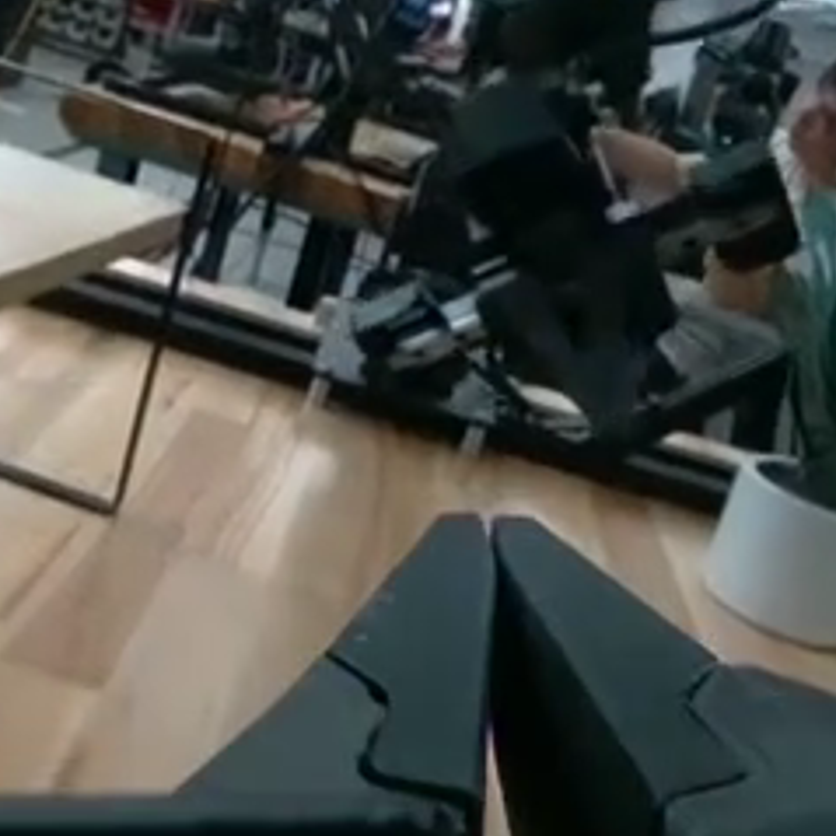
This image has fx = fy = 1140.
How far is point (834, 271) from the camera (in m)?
0.618
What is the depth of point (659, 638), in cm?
7.8
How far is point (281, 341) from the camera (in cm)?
79.7
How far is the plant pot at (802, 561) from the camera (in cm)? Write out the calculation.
Physical size ≈ 7.5 cm
Edge pixels: (770, 632), (820, 509)
Size in the image = √((820 - 770)² + (632 - 509)²) = 133 px
Depth = focal length · physical size / size in the image = 1140 · 7.5 / 133 = 64.3 cm
